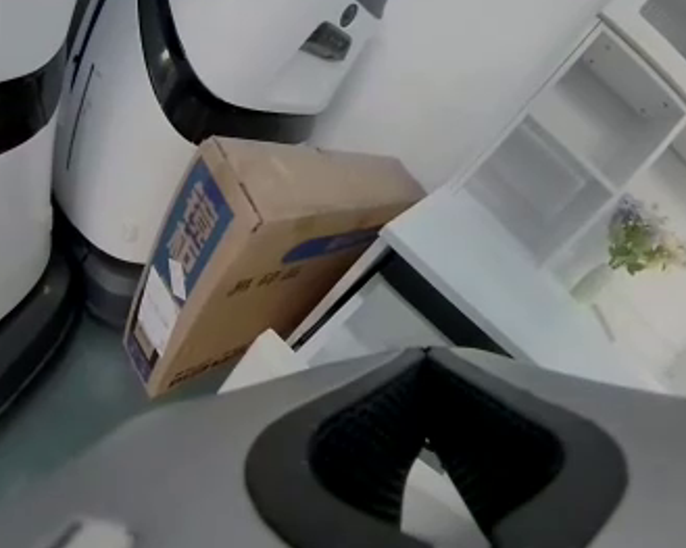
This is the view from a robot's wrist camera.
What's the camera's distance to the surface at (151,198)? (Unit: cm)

~56.6 centimeters

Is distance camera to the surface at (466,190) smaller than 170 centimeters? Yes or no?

Yes

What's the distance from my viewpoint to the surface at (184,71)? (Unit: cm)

~43.7 centimeters

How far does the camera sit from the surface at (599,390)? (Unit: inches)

~2.6 inches

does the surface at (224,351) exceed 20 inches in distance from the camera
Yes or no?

Yes

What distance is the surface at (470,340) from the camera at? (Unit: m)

~0.470 meters

